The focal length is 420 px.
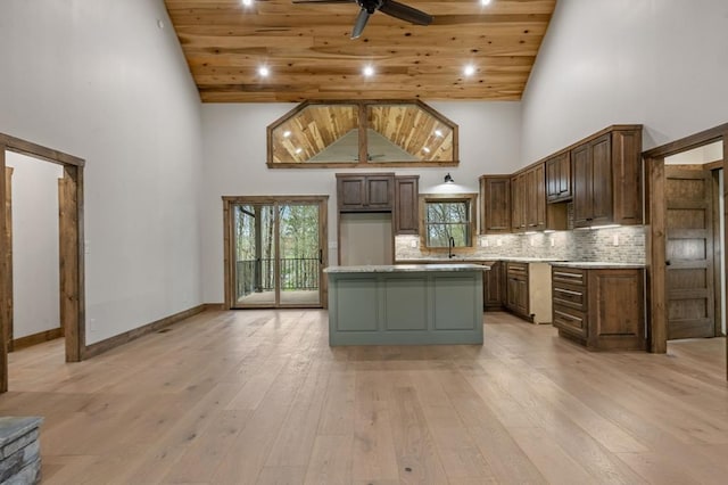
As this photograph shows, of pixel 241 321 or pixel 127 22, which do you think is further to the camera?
pixel 241 321

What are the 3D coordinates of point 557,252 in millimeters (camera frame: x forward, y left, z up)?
(6512, -3042, -152)

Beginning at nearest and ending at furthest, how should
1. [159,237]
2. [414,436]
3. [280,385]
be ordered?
1. [414,436]
2. [280,385]
3. [159,237]

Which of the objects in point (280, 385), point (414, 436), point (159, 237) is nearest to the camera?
point (414, 436)

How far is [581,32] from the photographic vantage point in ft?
18.7

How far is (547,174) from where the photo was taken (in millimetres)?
6133

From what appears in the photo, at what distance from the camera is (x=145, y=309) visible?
5652 millimetres

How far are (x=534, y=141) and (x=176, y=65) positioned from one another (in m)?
6.20

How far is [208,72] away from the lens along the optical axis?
734cm

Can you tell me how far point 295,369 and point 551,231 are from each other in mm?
4668

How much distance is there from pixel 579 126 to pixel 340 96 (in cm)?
415

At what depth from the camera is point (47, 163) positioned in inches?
216

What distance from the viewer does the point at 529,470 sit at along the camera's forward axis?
2.11m

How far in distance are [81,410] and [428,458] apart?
2.51m

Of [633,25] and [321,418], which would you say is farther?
[633,25]

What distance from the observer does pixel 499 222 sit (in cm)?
755

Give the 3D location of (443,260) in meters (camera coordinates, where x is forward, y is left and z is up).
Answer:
(7.51, -1.43, -0.32)

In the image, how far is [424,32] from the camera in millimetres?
6621

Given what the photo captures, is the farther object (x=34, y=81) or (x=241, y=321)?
(x=241, y=321)

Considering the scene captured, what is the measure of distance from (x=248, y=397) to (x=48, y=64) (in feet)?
12.1

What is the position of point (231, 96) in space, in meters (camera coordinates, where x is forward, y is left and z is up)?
(7.77, 2.48, 2.74)

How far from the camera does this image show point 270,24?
6500 mm

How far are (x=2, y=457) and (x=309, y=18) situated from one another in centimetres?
637
